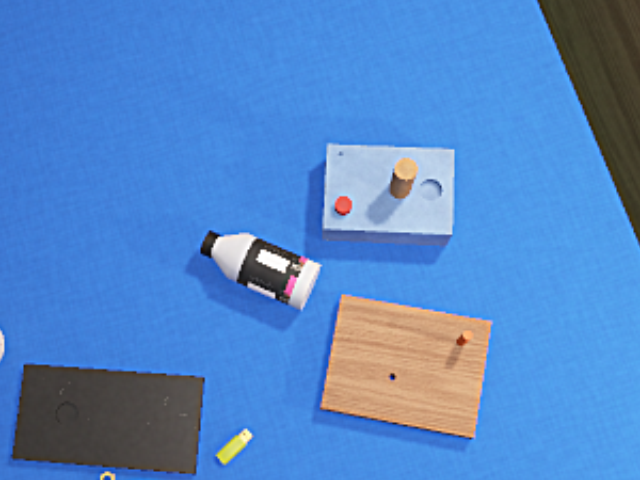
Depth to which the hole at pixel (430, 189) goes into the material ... 0.8 cm
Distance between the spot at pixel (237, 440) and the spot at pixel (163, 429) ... 8.6 cm
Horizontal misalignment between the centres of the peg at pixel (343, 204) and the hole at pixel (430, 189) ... 10.2 cm
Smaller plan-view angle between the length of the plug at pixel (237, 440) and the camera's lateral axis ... 44 deg
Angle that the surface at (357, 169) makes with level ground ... 0 deg
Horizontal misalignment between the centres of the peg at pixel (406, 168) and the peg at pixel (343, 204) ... 6.8 cm
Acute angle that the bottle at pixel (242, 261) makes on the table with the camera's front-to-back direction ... 70 deg
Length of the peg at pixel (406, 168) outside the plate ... 6.4 cm
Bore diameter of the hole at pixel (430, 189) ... 2.6 cm
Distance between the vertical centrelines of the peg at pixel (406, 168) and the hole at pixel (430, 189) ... 3.5 cm
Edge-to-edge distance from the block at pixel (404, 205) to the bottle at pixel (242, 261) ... 3.6 cm
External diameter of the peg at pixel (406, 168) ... 2.5 cm
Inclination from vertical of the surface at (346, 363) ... 90 deg
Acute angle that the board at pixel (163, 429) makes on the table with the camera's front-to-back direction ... 90 deg
